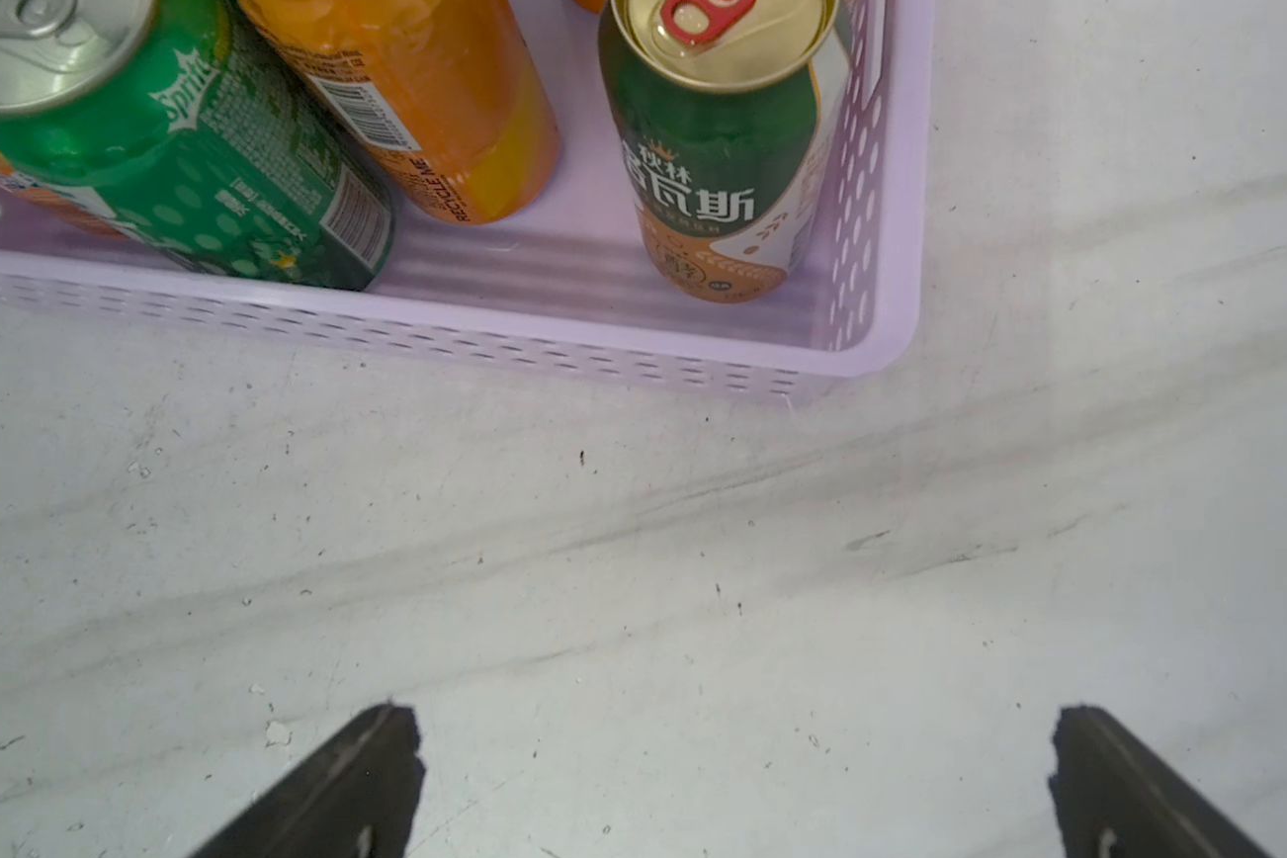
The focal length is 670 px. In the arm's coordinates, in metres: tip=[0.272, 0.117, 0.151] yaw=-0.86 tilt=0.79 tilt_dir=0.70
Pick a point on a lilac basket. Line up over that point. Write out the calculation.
Lilac basket: pixel (540, 292)
Spot straight below the gripper: (737, 662)
Error right in the image ≈ -0.078 m
Error up in the image ≈ 0.125 m
Image right, in the arm's axes = (cos(yaw), sin(yaw)) = (cos(-0.86), sin(-0.86)) = (0.652, -0.758)
Image up, in the arm's axes = (-sin(yaw), cos(yaw)) = (0.758, 0.652)
Move = error right × image right + error up × image up = -0.078 × (0.652, -0.758) + 0.125 × (0.758, 0.652) = (0.044, 0.141) m
New position = tip + move = (0.272, 0.117) + (0.044, 0.141) = (0.316, 0.258) m
Length of the move = √(0.044² + 0.141²) = 0.148 m
Lined up to begin with (within 0.02 m)? 0.148 ≥ 0.02, so no
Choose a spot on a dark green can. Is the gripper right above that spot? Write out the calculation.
Dark green can: pixel (85, 48)
Spot straight below the gripper: (737, 662)
Error right in the image ≈ -0.153 m
Error up in the image ≈ 0.130 m
Image right, in the arm's axes = (cos(yaw), sin(yaw)) = (cos(-0.86), sin(-0.86)) = (0.652, -0.758)
Image up, in the arm's axes = (-sin(yaw), cos(yaw)) = (0.758, 0.652)
Move = error right × image right + error up × image up = -0.153 × (0.652, -0.758) + 0.130 × (0.758, 0.652) = (-0.001, 0.201) m
New position = tip + move = (0.272, 0.117) + (-0.001, 0.201) = (0.271, 0.318) m
Length of the move = √((-0.001)² + 0.201²) = 0.201 m
Lined up (within 0.02 m)? 0.201 ≥ 0.02, so no
